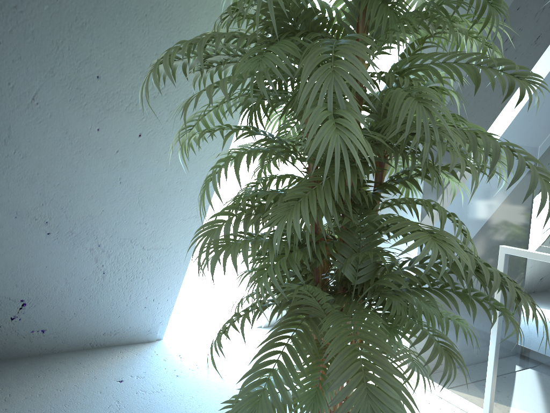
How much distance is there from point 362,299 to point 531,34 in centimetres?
158

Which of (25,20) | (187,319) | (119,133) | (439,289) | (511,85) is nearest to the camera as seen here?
(439,289)

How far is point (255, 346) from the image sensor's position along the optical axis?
301 centimetres

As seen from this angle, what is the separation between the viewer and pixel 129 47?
167 cm

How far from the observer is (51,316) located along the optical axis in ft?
8.20

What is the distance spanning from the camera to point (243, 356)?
2.84 m

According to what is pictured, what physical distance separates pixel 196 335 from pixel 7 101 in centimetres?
197

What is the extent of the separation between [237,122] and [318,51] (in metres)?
1.14

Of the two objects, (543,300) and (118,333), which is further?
(118,333)

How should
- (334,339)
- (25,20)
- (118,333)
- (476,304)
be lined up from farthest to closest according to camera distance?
1. (118,333)
2. (476,304)
3. (25,20)
4. (334,339)

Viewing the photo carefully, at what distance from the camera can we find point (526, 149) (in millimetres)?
2081

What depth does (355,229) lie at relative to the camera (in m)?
1.22

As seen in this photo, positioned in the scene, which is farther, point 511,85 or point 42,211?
point 42,211

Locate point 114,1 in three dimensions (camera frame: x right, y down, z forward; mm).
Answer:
(-523, -668, 1552)

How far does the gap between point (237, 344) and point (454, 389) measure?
1306 mm

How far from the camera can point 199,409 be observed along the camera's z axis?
221 centimetres

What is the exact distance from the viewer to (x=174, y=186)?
2.19 metres

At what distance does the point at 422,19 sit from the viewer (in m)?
1.15

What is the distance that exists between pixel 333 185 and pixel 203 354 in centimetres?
207

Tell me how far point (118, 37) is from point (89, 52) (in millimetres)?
113

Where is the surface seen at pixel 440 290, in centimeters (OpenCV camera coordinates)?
(38, 19, 111)

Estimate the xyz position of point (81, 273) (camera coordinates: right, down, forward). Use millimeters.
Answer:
(-960, 334, 2361)

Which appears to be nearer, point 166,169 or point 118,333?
point 166,169
